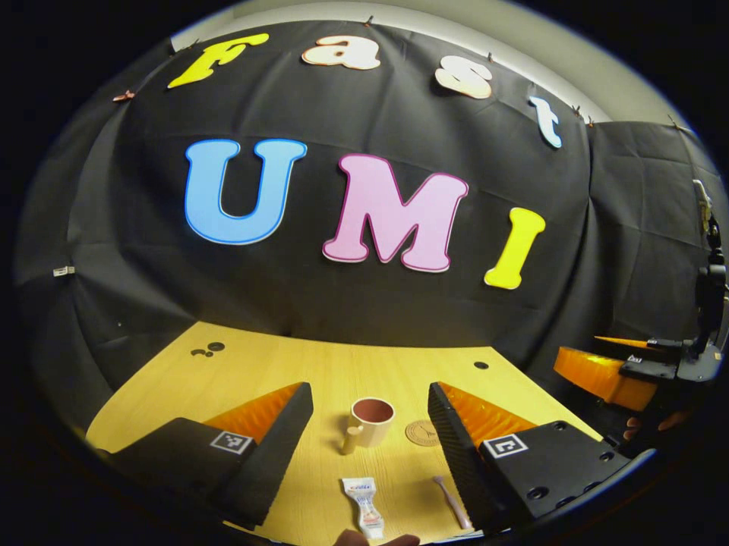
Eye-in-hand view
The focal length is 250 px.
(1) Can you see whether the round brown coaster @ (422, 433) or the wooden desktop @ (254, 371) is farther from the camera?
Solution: the wooden desktop
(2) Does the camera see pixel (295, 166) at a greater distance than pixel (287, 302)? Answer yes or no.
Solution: no
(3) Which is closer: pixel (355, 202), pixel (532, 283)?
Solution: pixel (355, 202)
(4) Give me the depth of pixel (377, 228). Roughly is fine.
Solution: about 24 in
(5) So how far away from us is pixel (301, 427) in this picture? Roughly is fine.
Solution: about 4 in
